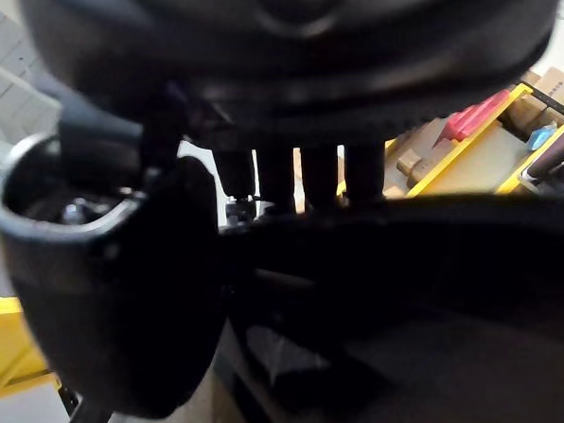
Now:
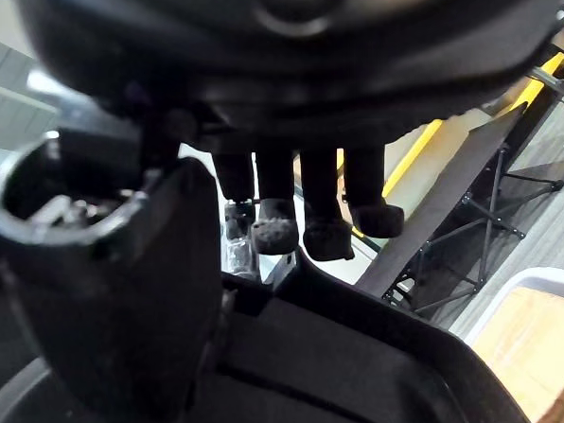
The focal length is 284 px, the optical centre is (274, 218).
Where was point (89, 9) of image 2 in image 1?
on the gripper
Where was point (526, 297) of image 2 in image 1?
out of view
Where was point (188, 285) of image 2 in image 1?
on the gripper
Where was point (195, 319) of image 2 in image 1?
on the gripper
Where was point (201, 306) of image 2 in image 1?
on the gripper
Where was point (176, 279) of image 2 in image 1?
on the gripper
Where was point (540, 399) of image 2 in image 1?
out of view
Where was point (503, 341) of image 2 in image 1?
out of view
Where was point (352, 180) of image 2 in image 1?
on the gripper
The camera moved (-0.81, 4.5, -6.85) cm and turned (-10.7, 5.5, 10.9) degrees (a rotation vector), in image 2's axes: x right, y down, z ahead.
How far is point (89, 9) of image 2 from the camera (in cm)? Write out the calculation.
In image 1: it moves with the camera, so can't triangulate
Depth by eye ≈ 3.9 cm
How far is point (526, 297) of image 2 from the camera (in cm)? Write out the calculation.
In image 1: out of view, so can't triangulate
Depth by eye ≈ 38.6 cm
